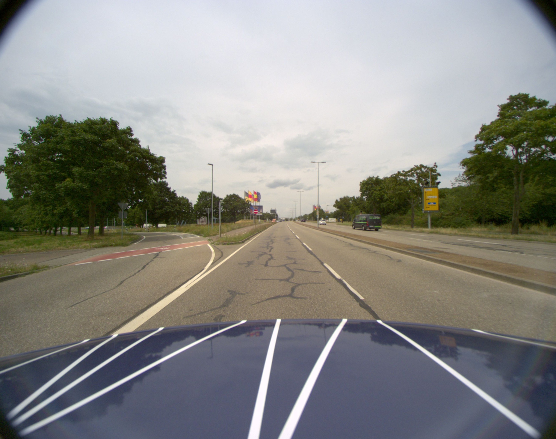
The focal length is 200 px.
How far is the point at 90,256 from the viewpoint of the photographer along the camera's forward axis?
1103 cm

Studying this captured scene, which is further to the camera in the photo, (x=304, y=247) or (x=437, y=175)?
(x=437, y=175)

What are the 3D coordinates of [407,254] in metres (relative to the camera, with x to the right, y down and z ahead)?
(5.58, 1.43, 8.50)

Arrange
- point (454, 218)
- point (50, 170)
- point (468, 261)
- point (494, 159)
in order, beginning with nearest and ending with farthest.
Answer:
point (468, 261)
point (50, 170)
point (494, 159)
point (454, 218)

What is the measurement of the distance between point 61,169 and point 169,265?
49.8 ft

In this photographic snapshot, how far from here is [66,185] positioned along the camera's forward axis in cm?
1395

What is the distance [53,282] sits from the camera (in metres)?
6.06

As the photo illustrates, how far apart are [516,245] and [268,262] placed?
17.6 metres

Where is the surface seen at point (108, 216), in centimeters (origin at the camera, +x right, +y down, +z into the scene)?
(-2166, -62, 2475)

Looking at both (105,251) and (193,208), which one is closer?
(105,251)

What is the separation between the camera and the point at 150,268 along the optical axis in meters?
7.44

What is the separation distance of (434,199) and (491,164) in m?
7.96

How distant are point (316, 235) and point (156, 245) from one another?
14421 millimetres

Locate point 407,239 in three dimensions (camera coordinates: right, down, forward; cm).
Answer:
(1083, 152, 1642)

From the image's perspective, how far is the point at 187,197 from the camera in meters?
78.7

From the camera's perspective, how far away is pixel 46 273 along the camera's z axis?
731cm

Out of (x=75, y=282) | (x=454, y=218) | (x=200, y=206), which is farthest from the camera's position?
(x=200, y=206)

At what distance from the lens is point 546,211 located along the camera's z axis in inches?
1133

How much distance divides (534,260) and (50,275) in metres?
18.9

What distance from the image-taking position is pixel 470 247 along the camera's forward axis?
11771 millimetres

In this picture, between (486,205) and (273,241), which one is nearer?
(273,241)

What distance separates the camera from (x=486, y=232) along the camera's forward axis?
2286cm

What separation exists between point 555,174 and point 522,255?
1141cm
